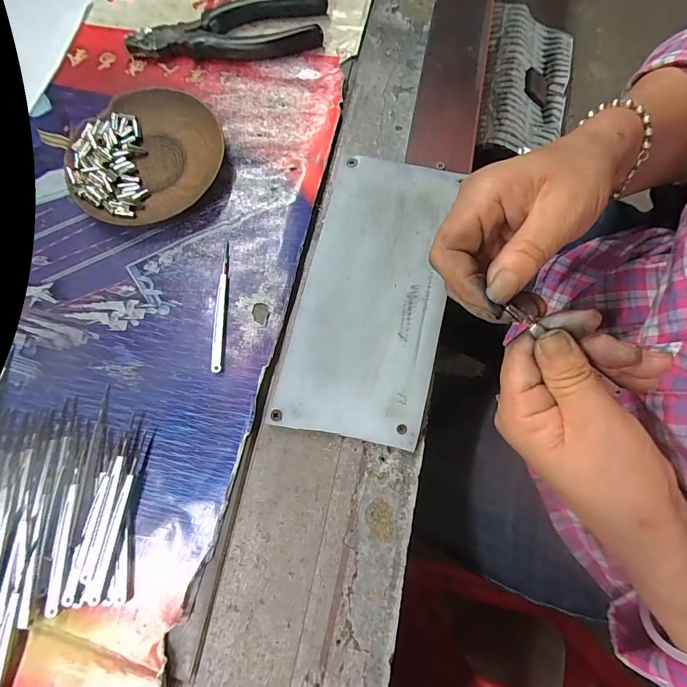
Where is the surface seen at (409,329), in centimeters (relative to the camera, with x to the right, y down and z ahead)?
(4.3, -0.9, 24.8)

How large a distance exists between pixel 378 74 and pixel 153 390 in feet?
0.98

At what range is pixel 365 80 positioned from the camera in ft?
1.02

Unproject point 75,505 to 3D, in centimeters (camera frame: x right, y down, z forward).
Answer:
(-15.8, 9.5, 22.4)

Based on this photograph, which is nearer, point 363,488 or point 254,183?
point 363,488

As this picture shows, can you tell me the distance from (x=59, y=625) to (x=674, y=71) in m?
0.51

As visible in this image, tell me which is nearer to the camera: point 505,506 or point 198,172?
point 198,172

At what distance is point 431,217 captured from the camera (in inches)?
10.59

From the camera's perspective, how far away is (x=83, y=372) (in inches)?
10.06

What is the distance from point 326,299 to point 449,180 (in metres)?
0.13

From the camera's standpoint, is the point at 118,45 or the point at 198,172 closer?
the point at 198,172

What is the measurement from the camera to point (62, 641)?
215 millimetres

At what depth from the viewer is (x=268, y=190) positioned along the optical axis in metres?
0.28

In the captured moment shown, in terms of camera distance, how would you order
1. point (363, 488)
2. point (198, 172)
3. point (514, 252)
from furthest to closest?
1. point (198, 172)
2. point (363, 488)
3. point (514, 252)

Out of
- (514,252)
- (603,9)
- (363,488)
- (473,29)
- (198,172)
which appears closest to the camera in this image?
(514,252)

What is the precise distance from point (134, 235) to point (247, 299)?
10.1 cm

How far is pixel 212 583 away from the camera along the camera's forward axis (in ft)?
0.72

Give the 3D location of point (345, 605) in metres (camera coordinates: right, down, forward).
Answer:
(0.001, 0.148, 0.216)

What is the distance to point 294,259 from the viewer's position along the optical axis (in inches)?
10.52

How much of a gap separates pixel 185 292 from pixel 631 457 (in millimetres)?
275

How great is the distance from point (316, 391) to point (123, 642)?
0.17 metres

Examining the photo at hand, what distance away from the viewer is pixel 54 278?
273 mm

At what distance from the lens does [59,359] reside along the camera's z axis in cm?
25.9
